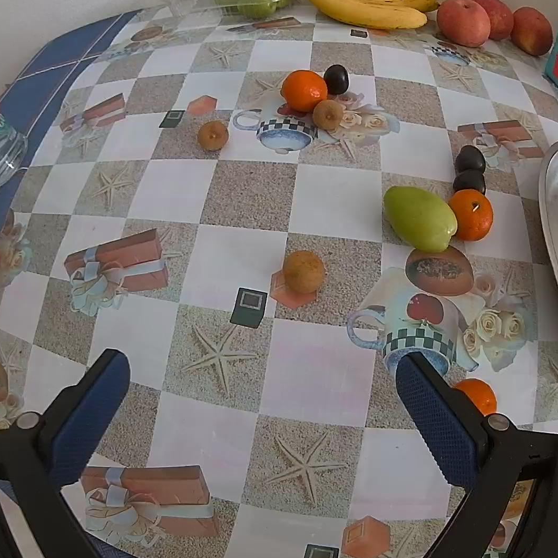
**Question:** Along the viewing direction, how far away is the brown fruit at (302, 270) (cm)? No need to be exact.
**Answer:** ~19 cm

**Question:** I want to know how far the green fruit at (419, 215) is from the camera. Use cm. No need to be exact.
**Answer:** ~19 cm

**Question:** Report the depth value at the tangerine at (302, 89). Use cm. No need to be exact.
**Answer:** ~24 cm

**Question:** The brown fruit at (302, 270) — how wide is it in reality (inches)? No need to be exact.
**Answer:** ~1 in

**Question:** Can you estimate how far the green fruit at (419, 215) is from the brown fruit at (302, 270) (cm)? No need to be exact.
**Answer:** ~8 cm

